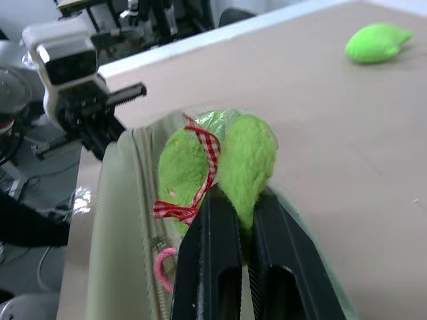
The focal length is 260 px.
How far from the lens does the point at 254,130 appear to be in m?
0.079

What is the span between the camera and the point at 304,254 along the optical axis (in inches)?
2.47

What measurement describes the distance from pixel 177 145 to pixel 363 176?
0.796ft

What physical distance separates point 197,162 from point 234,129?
40 millimetres

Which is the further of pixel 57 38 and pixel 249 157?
pixel 57 38

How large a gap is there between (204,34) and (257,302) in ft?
2.731

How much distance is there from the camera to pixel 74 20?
0.254 metres

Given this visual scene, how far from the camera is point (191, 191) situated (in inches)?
4.78

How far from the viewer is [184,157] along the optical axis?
0.123 meters

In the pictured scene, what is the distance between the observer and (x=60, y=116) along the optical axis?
0.264m

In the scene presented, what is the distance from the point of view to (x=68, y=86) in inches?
10.01

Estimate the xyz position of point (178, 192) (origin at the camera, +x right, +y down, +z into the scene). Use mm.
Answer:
(-15, 15, 125)

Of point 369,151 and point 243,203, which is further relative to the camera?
point 369,151

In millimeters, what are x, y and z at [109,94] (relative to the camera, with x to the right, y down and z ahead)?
(-101, -66, 264)

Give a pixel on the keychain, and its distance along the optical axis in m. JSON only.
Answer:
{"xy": [247, 152], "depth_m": 0.076}

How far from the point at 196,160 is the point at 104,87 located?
0.199 metres

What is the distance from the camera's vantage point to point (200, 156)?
11.9 centimetres

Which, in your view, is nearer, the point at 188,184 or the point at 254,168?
the point at 254,168
